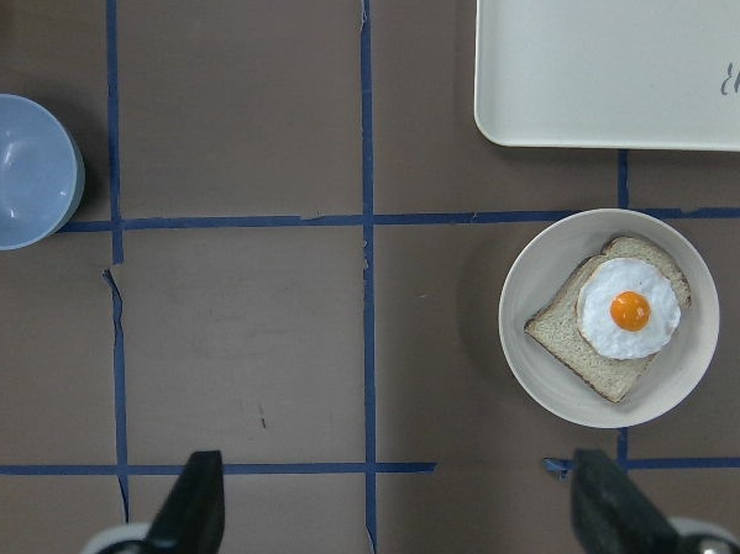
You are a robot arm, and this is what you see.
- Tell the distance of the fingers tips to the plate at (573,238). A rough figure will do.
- 423 millimetres
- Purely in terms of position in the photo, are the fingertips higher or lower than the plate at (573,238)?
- lower
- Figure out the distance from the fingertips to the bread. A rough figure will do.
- 428 millimetres
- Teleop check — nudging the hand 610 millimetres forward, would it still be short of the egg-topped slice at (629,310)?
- nope
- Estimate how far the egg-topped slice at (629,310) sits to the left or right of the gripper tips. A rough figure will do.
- right by 234 millimetres
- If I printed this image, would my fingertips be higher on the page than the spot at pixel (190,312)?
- nope
